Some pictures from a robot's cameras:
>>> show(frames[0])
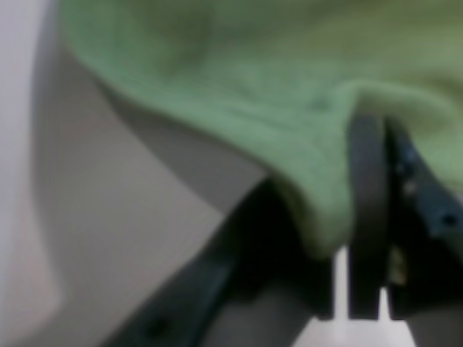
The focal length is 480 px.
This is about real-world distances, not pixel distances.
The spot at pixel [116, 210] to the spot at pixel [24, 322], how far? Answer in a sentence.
They're about 3.5 centimeters apart.
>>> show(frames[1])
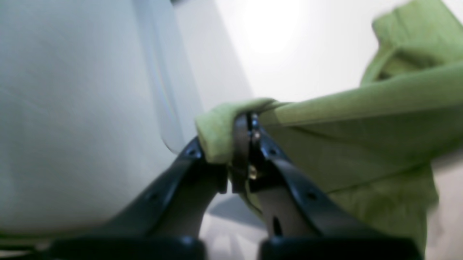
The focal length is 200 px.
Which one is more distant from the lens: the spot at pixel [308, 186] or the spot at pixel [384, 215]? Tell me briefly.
the spot at pixel [384, 215]
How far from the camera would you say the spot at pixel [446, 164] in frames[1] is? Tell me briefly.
About 28.4 centimeters from the camera.
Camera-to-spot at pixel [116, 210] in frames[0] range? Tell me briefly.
Maybe 14.4 centimeters.
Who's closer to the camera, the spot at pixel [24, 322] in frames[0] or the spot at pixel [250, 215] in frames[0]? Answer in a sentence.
The spot at pixel [250, 215] in frames[0] sits closer.
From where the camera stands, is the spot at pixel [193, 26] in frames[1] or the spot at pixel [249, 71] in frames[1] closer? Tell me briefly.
Closer: the spot at pixel [249, 71] in frames[1]
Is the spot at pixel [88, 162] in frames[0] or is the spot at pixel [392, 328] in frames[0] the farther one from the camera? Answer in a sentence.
I think the spot at pixel [392, 328] in frames[0].
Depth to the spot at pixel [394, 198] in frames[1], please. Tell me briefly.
27.8 centimeters from the camera.
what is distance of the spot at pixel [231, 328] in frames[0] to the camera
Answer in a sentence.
It's roughly 7.2 centimeters from the lens.
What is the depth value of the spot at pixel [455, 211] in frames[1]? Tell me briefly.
About 27.6 centimeters.
